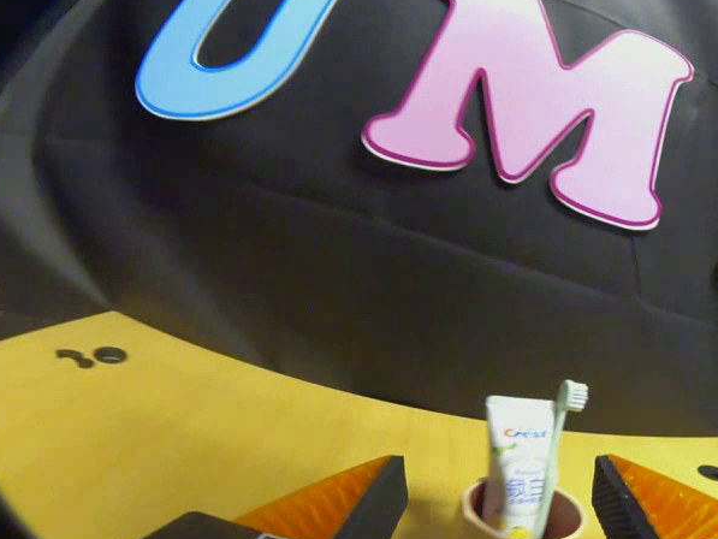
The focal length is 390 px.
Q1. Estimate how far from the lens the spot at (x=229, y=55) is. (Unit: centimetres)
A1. About 42.3 centimetres

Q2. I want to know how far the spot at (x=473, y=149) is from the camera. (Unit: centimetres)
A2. About 40.3 centimetres

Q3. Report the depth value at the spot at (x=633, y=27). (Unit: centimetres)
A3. About 31.9 centimetres

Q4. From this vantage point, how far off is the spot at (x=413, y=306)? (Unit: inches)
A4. About 18.1 inches

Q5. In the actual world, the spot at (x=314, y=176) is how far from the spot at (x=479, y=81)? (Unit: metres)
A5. About 0.226 metres

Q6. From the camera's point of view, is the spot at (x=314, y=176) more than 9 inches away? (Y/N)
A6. Y

